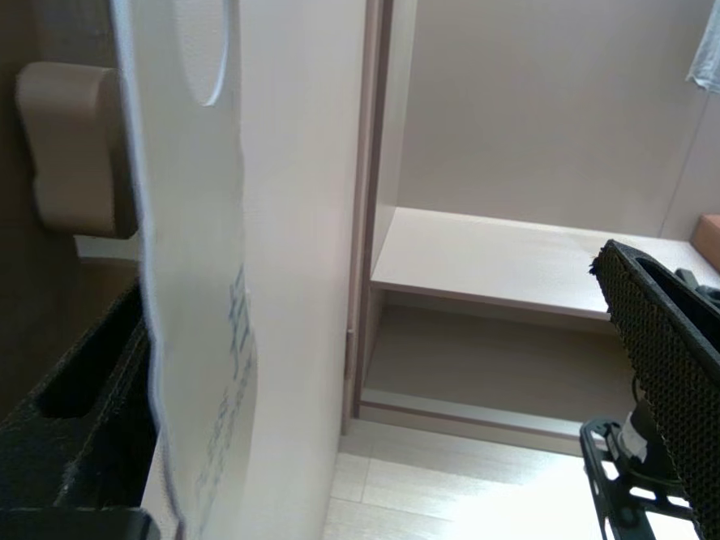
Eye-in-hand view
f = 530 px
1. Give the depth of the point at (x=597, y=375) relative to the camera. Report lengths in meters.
about 1.63 metres
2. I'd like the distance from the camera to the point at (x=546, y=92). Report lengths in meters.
about 1.46 metres
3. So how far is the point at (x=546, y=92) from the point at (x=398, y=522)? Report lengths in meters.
about 1.17 metres
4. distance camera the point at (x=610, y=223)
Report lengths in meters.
about 1.60 metres
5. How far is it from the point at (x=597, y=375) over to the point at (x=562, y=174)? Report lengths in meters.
about 0.63 metres
